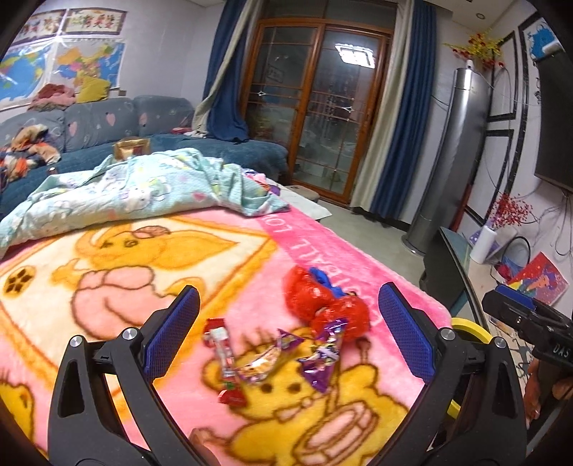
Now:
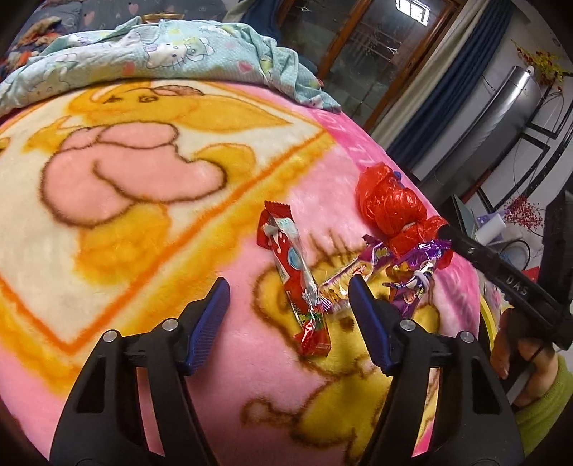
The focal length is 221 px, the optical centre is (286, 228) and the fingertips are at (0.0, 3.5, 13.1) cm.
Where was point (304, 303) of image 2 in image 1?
[223, 376]
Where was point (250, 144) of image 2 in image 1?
[201, 275]
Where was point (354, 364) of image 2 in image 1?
[273, 413]
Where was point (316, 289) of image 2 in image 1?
[229, 369]
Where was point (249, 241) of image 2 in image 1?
[199, 344]
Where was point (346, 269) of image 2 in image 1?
[264, 354]
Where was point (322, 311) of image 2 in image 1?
[238, 380]
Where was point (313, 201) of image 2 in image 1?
[247, 309]
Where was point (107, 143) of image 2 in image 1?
[110, 285]
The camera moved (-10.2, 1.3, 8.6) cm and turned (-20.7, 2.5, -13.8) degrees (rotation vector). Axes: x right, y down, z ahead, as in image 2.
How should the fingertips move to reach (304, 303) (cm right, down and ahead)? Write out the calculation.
Same point in image 1: (223, 376)
Lens distortion: too large to triangulate
Estimated depth ≈ 11.7 cm
Right of the camera ≈ 1.0 cm
Down from the camera ≈ 4.2 cm
Offset = (right, down, depth) - fingertips = (1.0, 4.2, 11.7) - (0.0, 3.5, 13.1) = (1.0, 0.7, -1.4) cm
Between the fingers? yes
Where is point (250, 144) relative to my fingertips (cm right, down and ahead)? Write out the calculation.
Same point in image 1: (201, 275)
Lens distortion: too large to triangulate
Estimated depth ≈ 22.3 cm
Right of the camera ≈ -3.9 cm
Down from the camera ≈ -9.0 cm
Offset = (right, down, depth) - fingertips = (-3.9, -9.0, 22.3) - (0.0, 3.5, 13.1) = (-3.9, -12.5, 9.2) cm
Between the fingers? no
